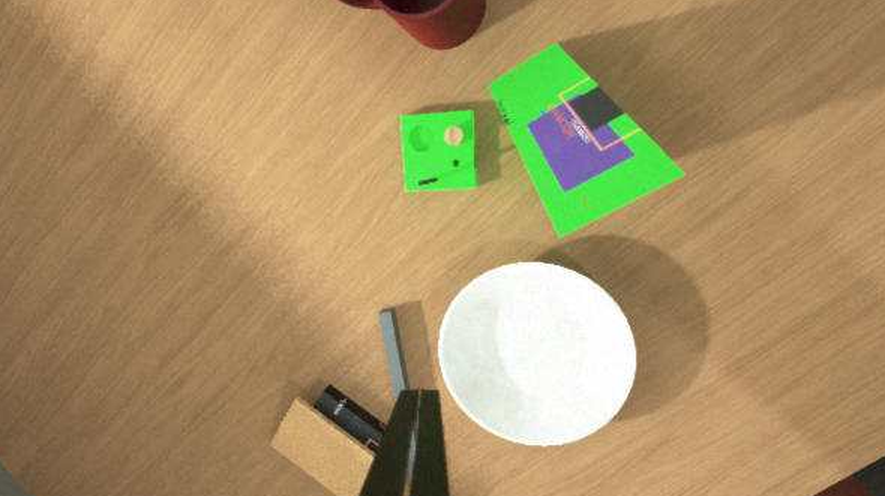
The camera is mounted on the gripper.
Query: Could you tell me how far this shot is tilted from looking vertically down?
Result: 17°.
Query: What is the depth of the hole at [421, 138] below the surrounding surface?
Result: 0.4 cm.
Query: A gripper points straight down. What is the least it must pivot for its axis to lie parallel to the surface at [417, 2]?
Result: 90°.
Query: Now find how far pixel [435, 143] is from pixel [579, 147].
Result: 15.0 cm.
